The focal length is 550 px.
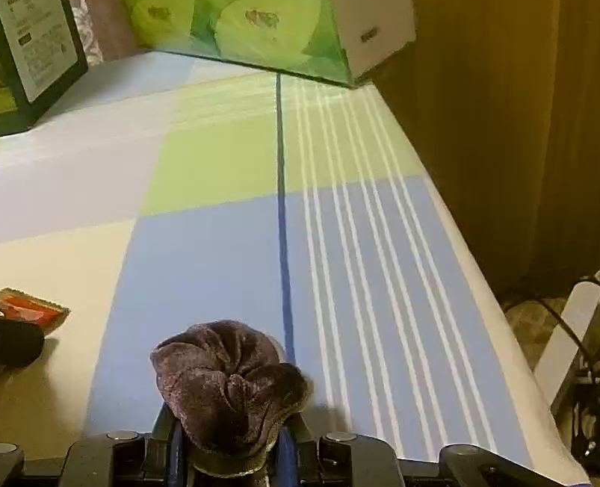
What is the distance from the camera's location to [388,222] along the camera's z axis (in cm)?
25.7

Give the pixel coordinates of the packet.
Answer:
(24, 311)

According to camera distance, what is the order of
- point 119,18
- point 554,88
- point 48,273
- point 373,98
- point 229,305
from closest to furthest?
point 229,305 < point 48,273 < point 373,98 < point 119,18 < point 554,88

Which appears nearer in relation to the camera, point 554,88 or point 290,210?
point 290,210

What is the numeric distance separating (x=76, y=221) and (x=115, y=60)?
272 millimetres

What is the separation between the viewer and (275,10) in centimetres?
36.8

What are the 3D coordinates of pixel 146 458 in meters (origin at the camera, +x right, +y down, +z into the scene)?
(-0.027, 0.039, 0.094)

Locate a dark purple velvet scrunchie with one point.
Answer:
(230, 382)

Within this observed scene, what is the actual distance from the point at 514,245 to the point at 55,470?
71.3 centimetres

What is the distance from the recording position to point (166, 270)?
0.810ft

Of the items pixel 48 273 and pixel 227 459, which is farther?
pixel 48 273

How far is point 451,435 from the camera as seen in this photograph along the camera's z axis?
0.554ft

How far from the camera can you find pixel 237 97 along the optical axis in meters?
0.39

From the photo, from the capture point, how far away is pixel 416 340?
20.1 cm

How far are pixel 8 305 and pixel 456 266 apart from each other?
19.9cm

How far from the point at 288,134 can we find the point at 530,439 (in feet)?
0.75

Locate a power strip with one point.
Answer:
[562,357]

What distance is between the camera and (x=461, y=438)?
0.17m

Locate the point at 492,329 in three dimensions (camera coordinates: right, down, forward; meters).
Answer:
(0.073, 0.031, 0.202)

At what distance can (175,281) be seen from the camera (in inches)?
9.50
